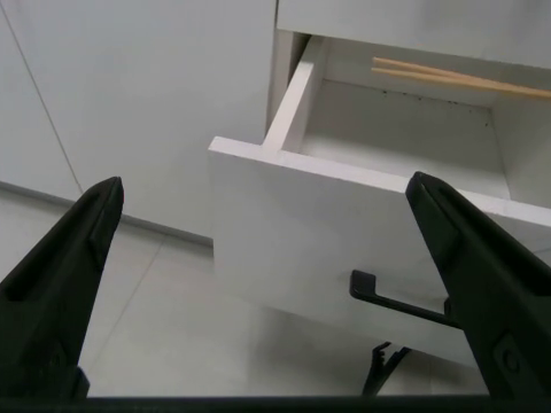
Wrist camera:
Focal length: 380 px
**Question:** Out of the point at (505, 216) and the point at (274, 219), which one is the farther away?
**Answer:** the point at (274, 219)

**Question:** The point at (207, 20) is it farther from camera than the point at (155, 295)? Yes or no?
**Answer:** no

**Question:** how far away is the point at (217, 371) from the camera in this shot
A rough figure will do. Don't use digits.
**Answer:** sixty-seven centimetres

